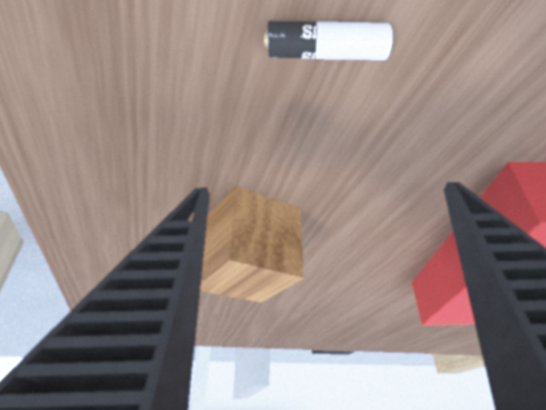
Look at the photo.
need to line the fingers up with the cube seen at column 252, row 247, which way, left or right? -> left
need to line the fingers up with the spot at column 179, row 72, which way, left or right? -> left
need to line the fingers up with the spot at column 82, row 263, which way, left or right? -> left
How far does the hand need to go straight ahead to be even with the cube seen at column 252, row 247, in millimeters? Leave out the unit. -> 38
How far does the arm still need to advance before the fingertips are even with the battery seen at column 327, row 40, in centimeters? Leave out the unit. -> 6.5
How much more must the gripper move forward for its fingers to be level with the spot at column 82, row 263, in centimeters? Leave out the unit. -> 7.8
